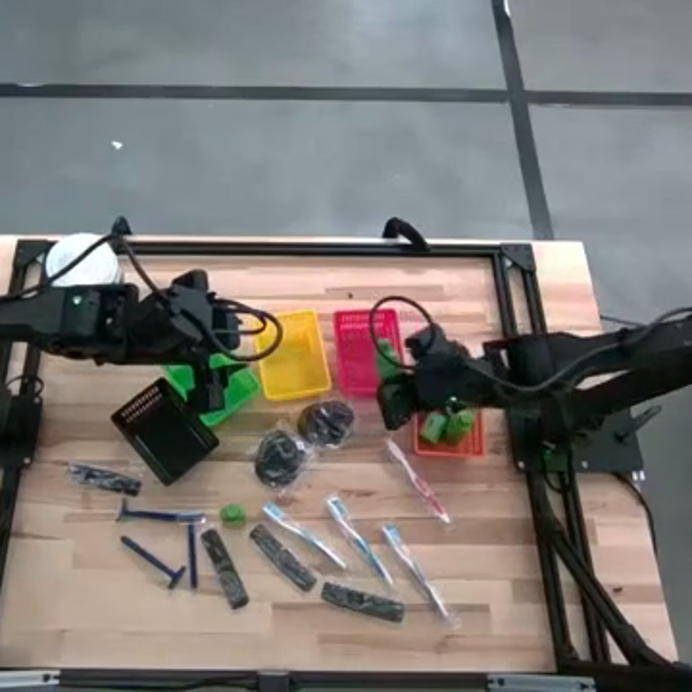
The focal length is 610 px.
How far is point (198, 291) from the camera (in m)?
0.768
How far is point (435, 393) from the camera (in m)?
0.716
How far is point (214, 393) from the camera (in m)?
0.750
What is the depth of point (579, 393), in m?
0.891
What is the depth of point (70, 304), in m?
0.645
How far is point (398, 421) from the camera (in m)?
0.796
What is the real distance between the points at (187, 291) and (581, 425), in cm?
61.1
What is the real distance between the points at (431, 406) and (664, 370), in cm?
29.8
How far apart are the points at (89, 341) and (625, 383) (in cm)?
70.6
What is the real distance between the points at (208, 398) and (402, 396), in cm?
25.5
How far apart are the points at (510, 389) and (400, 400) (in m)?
0.140
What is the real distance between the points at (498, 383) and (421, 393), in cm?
12.9
